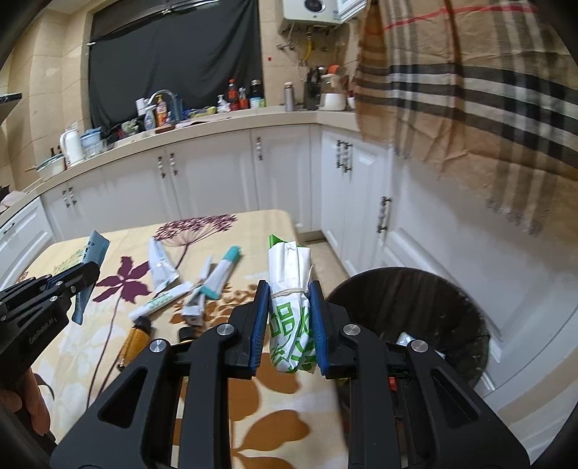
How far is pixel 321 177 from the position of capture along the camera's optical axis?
117.5 cm

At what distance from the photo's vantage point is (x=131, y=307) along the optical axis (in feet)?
0.737

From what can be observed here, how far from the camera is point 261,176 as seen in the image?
1.114 metres

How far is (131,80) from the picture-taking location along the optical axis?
1.087m

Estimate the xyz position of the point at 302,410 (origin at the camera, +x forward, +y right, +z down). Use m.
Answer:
(0.133, 0.010, 0.139)

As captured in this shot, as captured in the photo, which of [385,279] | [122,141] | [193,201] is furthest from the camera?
[122,141]

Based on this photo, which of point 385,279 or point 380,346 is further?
point 385,279

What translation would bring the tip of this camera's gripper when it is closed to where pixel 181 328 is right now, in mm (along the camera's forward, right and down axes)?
(58, -108, 58)

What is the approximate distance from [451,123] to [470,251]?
239mm

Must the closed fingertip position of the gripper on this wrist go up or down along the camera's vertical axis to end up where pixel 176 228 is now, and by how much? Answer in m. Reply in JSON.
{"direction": "up", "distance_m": 0.044}

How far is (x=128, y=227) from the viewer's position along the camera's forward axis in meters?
1.066

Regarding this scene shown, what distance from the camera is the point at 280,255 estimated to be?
129 mm

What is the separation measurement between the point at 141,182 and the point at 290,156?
2.641 feet

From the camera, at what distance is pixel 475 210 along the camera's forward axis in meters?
0.302

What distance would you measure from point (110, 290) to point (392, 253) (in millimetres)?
689

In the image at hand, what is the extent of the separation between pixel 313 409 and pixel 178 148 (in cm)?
113.1

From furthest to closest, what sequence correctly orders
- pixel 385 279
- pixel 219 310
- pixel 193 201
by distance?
pixel 193 201, pixel 385 279, pixel 219 310

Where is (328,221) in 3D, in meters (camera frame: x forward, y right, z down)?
(1.196, 0.206, -0.059)

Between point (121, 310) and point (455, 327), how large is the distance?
0.521 metres

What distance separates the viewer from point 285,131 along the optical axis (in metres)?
1.014

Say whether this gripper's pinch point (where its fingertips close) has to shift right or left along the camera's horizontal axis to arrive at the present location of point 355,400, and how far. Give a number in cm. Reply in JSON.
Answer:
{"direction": "right", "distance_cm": 1.8}

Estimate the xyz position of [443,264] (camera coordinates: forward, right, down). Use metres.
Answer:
(0.406, 0.340, 0.072)

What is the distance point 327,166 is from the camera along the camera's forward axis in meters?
1.045

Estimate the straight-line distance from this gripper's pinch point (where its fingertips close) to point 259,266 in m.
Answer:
0.165

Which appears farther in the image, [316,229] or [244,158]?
[316,229]

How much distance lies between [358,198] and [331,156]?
29.5 centimetres

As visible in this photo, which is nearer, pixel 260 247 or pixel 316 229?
pixel 260 247
